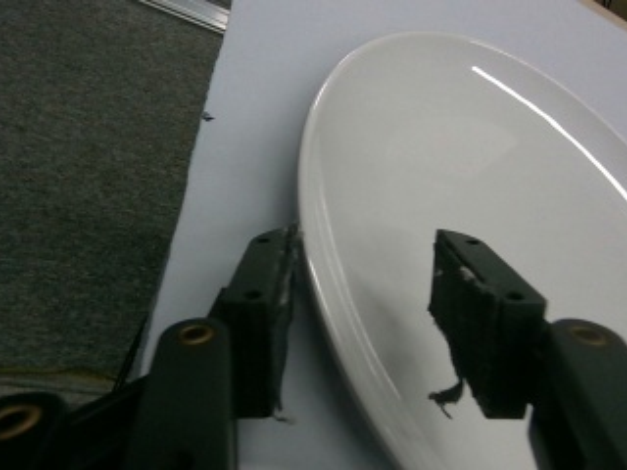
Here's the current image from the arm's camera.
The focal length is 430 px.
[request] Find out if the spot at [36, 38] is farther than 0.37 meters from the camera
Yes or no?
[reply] yes
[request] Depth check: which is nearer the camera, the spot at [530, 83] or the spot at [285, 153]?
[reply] The spot at [285, 153] is the nearer one.
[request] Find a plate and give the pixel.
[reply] [502, 196]
